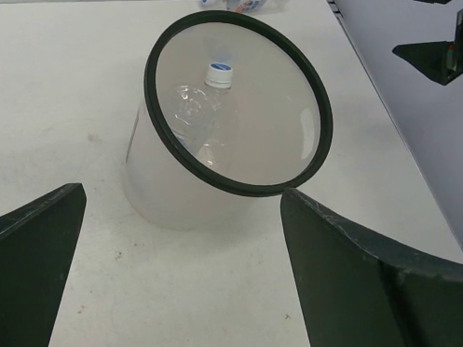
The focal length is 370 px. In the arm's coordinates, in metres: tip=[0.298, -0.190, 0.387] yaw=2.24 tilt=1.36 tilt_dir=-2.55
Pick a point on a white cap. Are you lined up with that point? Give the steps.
White cap: pixel (219, 77)
Going straight down, the gripper lands at: (91, 286)
Error right in the image ≈ 0.099 m
Error up in the image ≈ 0.217 m
Image right, in the arm's axes = (cos(yaw), sin(yaw)) = (cos(2.24), sin(2.24)) = (-0.620, 0.784)
Image up, in the arm's axes = (-sin(yaw), cos(yaw)) = (-0.784, -0.620)
Move = error right · image right + error up · image up = 0.099 · (-0.620, 0.784) + 0.217 · (-0.784, -0.620) = (-0.232, -0.057) m
New position = tip + move = (0.298, -0.190) + (-0.232, -0.057) = (0.066, -0.247) m
Length of the move = √((-0.232)² + (-0.057)²) = 0.239 m
Lined up (within 0.02 m)? 0.239 ≥ 0.02, so no
